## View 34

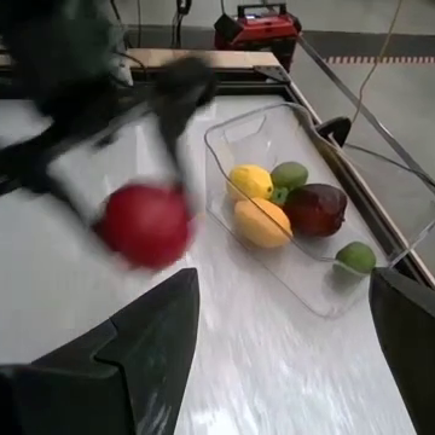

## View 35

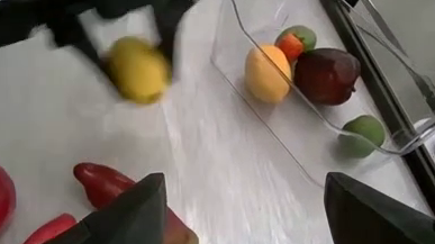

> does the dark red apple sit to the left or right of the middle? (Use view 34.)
Right
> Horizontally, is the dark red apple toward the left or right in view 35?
Right
